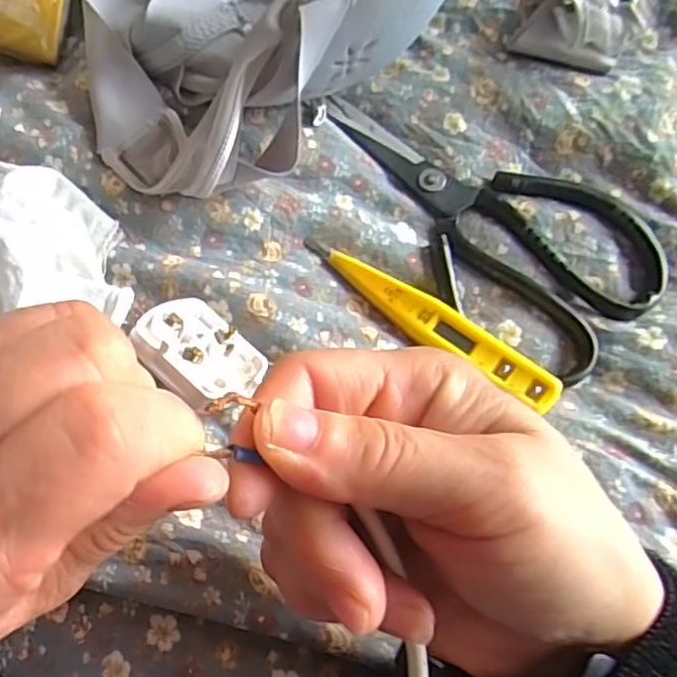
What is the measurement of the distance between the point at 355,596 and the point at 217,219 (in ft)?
0.647

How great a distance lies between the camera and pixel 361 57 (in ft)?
0.939

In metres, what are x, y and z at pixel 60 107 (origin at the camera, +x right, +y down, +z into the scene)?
(-0.137, -0.110, 0.298)

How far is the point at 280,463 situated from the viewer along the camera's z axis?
0.137 meters

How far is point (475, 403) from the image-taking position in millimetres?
162

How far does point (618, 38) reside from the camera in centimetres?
33.4

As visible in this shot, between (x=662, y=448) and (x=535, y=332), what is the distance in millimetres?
69

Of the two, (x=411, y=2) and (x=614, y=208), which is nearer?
(x=411, y=2)

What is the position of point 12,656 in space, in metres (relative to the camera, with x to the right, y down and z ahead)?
(-0.121, 0.118, 0.195)

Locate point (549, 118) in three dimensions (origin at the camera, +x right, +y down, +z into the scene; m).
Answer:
(0.093, -0.099, 0.333)

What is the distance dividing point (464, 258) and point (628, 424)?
0.100 metres

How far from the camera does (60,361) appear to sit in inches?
4.42

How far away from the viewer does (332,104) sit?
0.329 m

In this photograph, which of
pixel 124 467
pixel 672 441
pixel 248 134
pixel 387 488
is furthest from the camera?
pixel 248 134

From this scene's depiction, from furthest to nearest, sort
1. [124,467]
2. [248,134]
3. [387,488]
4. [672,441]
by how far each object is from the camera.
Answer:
[248,134] → [672,441] → [387,488] → [124,467]

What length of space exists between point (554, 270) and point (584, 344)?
3.8 cm

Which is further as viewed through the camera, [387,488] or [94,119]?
[94,119]

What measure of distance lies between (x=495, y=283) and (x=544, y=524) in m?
0.180

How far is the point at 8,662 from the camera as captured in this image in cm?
19.5

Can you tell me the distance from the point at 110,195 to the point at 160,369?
3.91 inches

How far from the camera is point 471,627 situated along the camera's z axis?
17.2cm

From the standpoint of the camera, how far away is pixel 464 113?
332 mm

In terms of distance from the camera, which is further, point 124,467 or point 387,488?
point 387,488
